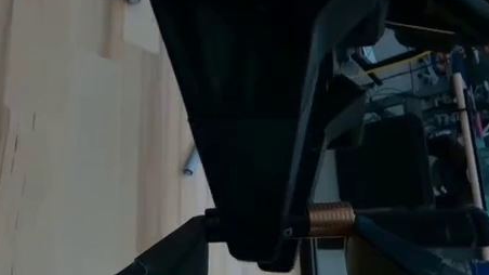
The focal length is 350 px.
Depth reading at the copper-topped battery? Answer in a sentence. The image puts the copper-topped battery at a depth of 0.097m.
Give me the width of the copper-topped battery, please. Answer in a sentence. The copper-topped battery is approximately 0.013m in width.
